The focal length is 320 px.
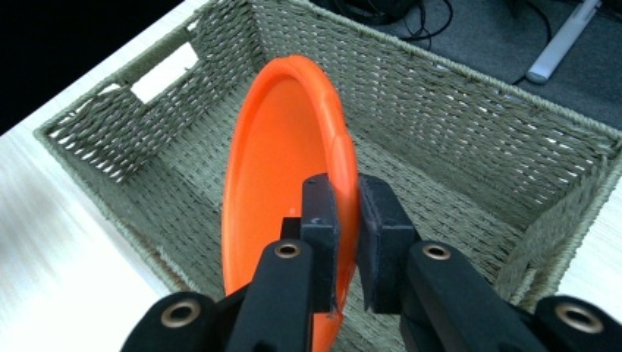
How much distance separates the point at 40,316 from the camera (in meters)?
0.328

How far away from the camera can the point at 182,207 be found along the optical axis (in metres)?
0.358

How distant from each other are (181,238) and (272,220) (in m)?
0.180

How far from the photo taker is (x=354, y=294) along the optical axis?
0.291 meters

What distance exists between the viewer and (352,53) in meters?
0.319

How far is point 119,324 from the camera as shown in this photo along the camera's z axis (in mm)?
312

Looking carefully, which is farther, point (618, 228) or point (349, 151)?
point (618, 228)

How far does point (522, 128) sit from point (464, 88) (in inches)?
2.16

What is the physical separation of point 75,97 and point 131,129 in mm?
215

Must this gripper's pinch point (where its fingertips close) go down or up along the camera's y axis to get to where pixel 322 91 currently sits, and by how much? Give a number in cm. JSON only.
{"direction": "up", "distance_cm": 3.5}

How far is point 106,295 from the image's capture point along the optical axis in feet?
1.075

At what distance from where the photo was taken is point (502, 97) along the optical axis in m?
0.243

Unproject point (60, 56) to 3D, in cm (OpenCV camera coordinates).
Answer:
(-56.3, -27.0, 71.4)

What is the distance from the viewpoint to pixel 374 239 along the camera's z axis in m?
0.074

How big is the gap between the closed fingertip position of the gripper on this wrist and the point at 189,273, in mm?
207

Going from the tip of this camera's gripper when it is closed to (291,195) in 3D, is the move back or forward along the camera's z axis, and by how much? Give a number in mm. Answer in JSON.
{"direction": "forward", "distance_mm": 80}

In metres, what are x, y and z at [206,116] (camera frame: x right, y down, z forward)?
(-0.136, -0.077, 0.414)

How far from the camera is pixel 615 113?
44.77 inches

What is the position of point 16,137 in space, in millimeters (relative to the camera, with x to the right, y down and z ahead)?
(-425, -56, 459)

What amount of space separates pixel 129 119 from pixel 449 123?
1.077 feet

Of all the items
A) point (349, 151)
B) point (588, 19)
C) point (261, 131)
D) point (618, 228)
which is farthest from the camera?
point (588, 19)

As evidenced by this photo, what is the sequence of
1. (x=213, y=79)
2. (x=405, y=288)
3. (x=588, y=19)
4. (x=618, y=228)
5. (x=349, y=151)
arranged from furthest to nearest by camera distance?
(x=588, y=19), (x=213, y=79), (x=618, y=228), (x=349, y=151), (x=405, y=288)

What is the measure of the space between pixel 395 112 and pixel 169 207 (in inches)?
10.68

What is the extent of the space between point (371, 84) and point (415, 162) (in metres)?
0.096

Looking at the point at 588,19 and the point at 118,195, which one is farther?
the point at 588,19

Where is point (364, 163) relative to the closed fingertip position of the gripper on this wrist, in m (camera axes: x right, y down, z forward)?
(0.051, -0.020, 0.241)

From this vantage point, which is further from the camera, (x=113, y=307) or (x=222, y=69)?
(x=222, y=69)
